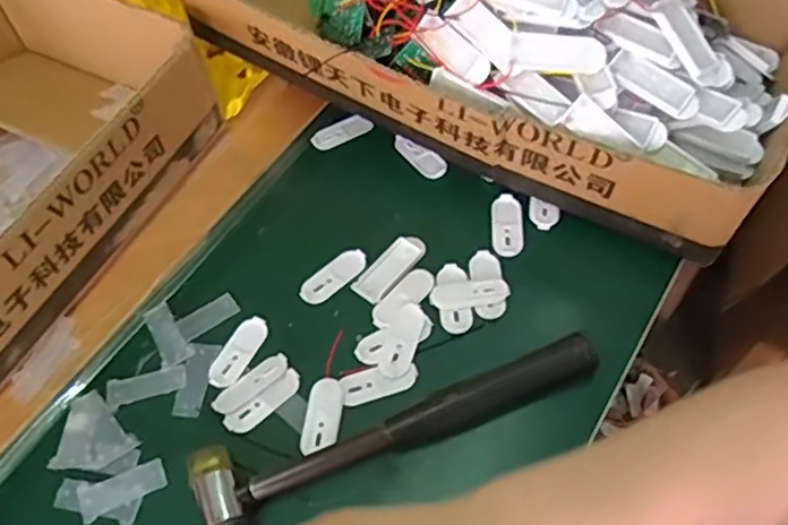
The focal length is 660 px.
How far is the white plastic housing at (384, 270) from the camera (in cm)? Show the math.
Opposite edges: (418, 238), (361, 297)
Real size ≈ 5.4 cm
Apparent size = √((418 - 361)² + (297 - 238)²) = 82 px
Depth = focal length × real size / apparent size = 660 × 5.4 / 82 = 43.5 cm
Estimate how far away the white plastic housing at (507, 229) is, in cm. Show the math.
Opposite edges: (506, 193), (508, 258)
Real size ≈ 4.4 cm
Apparent size = √((508 - 506)² + (258 - 193)²) = 65 px
Depth = focal length × real size / apparent size = 660 × 4.4 / 65 = 44.7 cm
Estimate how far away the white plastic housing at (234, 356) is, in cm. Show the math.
Opposite edges: (261, 318), (214, 386)
Real size ≈ 5.2 cm
Apparent size = √((261 - 214)² + (386 - 318)²) = 83 px
Depth = focal length × real size / apparent size = 660 × 5.2 / 83 = 41.3 cm
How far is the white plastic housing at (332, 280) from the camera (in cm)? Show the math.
Opposite edges: (302, 300), (364, 253)
Real size ≈ 5.2 cm
Apparent size = √((364 - 302)² + (300 - 253)²) = 78 px
Depth = focal length × real size / apparent size = 660 × 5.2 / 78 = 44.0 cm
